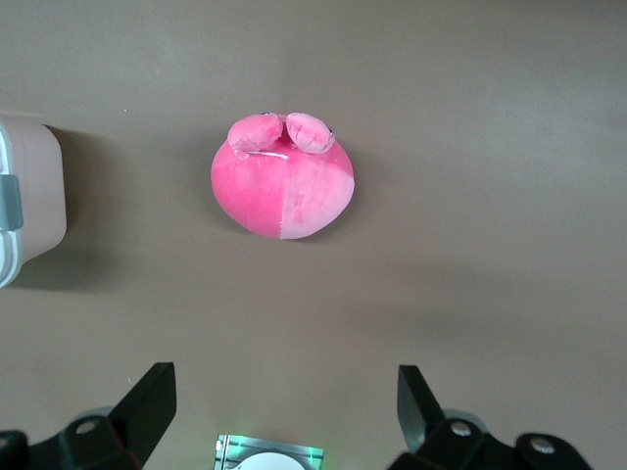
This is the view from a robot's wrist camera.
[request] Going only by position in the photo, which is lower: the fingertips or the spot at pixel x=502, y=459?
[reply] In the photo, the spot at pixel x=502, y=459 appears lower than the fingertips.
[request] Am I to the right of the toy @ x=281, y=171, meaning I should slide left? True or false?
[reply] True
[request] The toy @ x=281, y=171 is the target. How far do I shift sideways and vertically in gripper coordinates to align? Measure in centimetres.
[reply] Move the gripper 3 cm left and 10 cm up.
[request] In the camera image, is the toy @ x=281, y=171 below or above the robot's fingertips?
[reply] The toy @ x=281, y=171 appears above the robot's fingertips in the camera image.
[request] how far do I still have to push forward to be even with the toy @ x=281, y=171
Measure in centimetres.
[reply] 29 cm from the fingertips.
